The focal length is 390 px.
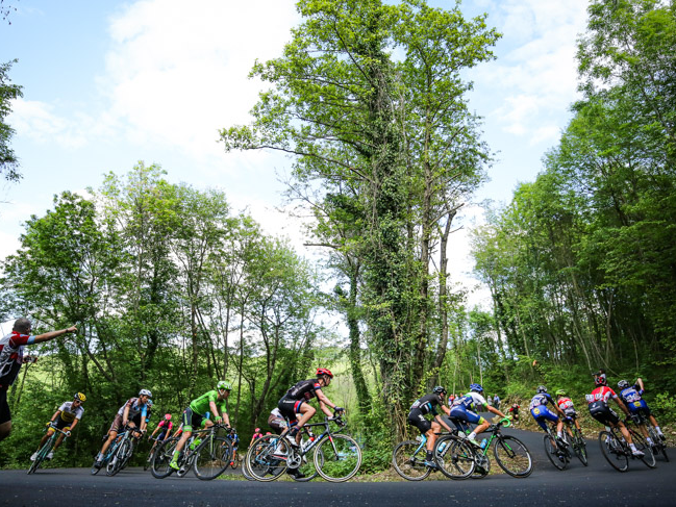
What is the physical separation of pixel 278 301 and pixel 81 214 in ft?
43.9

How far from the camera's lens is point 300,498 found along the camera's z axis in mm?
4661

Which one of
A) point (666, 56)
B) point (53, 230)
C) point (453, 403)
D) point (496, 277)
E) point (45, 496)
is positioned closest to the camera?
point (45, 496)

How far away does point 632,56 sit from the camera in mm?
14888

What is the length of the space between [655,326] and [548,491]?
14.5 meters

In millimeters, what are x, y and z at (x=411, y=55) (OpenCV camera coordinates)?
(2777, -7434, 14534)

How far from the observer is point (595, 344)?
23324 millimetres

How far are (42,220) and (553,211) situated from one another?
95.1 ft

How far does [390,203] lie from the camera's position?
1225 centimetres

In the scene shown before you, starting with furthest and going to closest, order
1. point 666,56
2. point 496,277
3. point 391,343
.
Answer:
point 496,277 → point 666,56 → point 391,343

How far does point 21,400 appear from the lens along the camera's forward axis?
69.3ft

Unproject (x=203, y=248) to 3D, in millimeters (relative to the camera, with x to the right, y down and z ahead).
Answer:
(-8789, -344, 25222)

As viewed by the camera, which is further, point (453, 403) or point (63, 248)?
point (63, 248)

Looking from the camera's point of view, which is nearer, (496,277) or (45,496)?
(45,496)

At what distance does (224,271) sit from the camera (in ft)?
84.9

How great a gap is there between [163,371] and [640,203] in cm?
2507

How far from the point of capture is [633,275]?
1553 centimetres

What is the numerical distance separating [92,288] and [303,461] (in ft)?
54.0

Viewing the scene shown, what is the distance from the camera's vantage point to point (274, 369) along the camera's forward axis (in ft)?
91.9

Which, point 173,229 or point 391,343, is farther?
point 173,229

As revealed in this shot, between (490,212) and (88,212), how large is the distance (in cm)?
2894

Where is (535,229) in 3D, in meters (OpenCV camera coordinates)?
(14.15, -1.72, 27.74)

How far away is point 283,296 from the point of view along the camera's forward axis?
91.4ft
